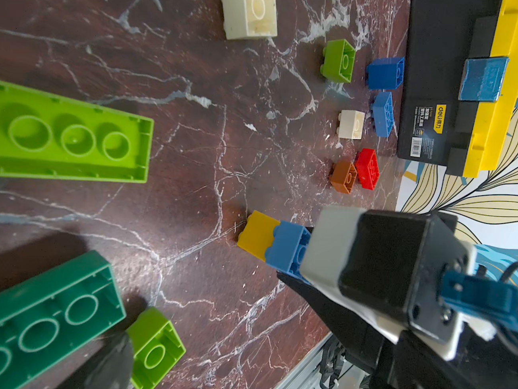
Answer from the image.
Which side edge, right or left, would the orange brick @ x=343, y=176 leave the frame through if it took the shortest horizontal path out?
1) left 2) right
=> 2)
In a camera frame with z pointing forward, is the z-offset from the orange brick @ x=343, y=176 to the yellow brick @ x=256, y=234 positive or negative?
1) positive 2) negative
=> 2)
To avoid crossing, the arm entering from the image's right edge should take which object, the yellow brick @ x=256, y=234 or the orange brick @ x=343, y=176?
1) the yellow brick 2) the orange brick
=> 2)
If something moved straight from the lens to each object at the same pace, which trip, to the yellow brick @ x=256, y=234 or the orange brick @ x=343, y=176, would be quicker?
1) the orange brick 2) the yellow brick
=> 2)
